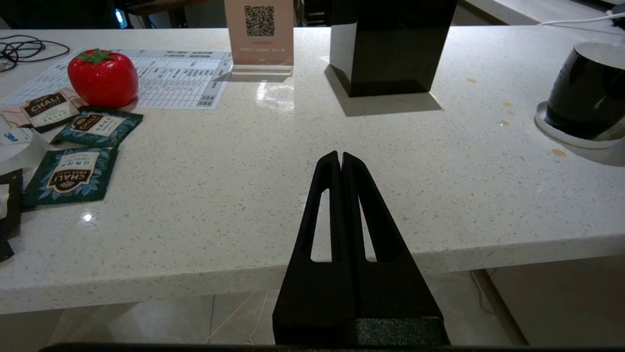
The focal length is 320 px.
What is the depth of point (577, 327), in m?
0.790
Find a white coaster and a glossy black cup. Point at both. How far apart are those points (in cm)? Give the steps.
White coaster: pixel (613, 136), depth: about 40.8 cm
Glossy black cup: pixel (587, 100), depth: about 37.8 cm
Difference in the image plane: about 7.2 cm
Depth difference = 40.8 - 37.8 = 3.0 cm
Distance = sqrt(difference in the image plane^2 + depth difference^2) = sqrt(7.2^2 + 3.0^2) = 7.8 cm
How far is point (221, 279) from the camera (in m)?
0.272
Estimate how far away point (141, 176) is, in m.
0.347
